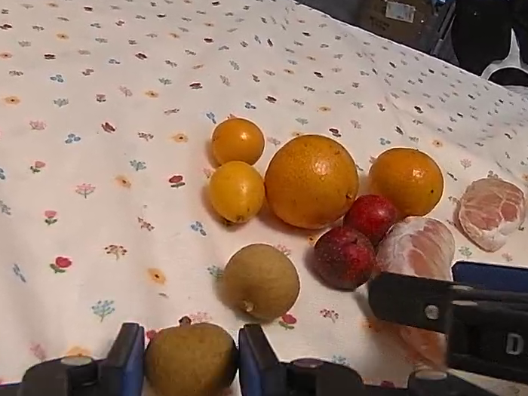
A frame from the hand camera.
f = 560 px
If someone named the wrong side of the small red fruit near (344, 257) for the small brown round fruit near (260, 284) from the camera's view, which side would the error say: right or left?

Right.

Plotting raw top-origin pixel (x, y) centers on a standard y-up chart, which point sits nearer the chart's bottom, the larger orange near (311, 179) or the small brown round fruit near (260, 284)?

The larger orange.

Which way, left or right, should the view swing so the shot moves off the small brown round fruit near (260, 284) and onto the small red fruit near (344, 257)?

Right.

